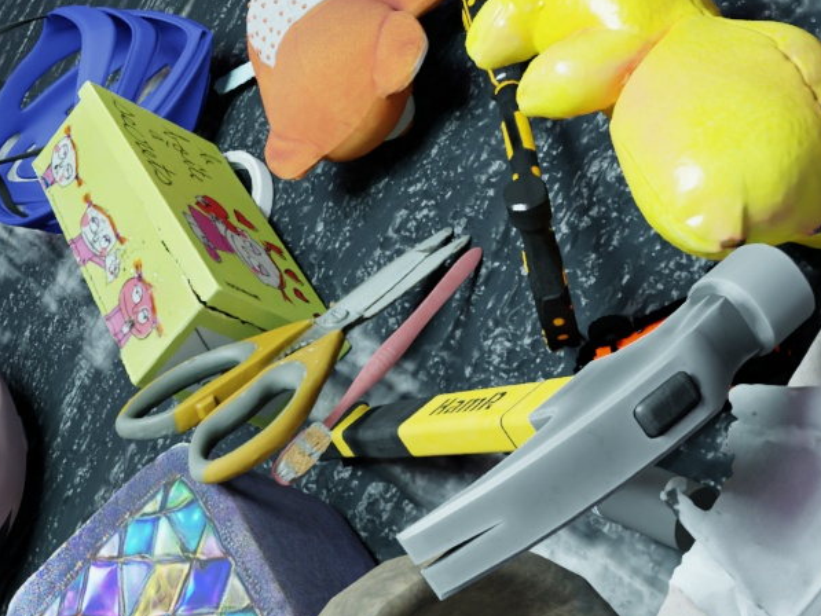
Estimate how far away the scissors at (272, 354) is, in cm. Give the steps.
Edges: (116, 419), (469, 240)
Physical size across the view ≈ 21.3 cm
Size in pixels = √((469 - 116)² + (419 - 240)²) = 396 px
Focal length ≈ 1260 px
Depth = focal length × physical size / size in pixels = 1260 × 21.3 / 396 = 67.8 cm
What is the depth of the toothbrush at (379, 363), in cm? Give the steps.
Edges: (482, 256), (276, 481)
Physical size across the view ≈ 15.8 cm
Size in pixels = √((482 - 276)² + (481 - 256)²) = 305 px
Depth = focal length × physical size / size in pixels = 1260 × 15.8 / 305 = 65.3 cm
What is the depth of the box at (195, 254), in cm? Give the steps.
Edges: (88, 83), (211, 348)
Physical size across the view ≈ 18.2 cm
Size in pixels = √((211 - 88)² + (348 - 83)²) = 292 px
Depth = focal length × physical size / size in pixels = 1260 × 18.2 / 292 = 78.5 cm
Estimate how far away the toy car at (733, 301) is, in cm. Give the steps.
Edges: (583, 411), (785, 254)
Physical size across the view ≈ 11.2 cm
Size in pixels = √((785 - 583)² + (411 - 254)²) = 256 px
Depth = focal length × physical size / size in pixels = 1260 × 11.2 / 256 = 55.1 cm
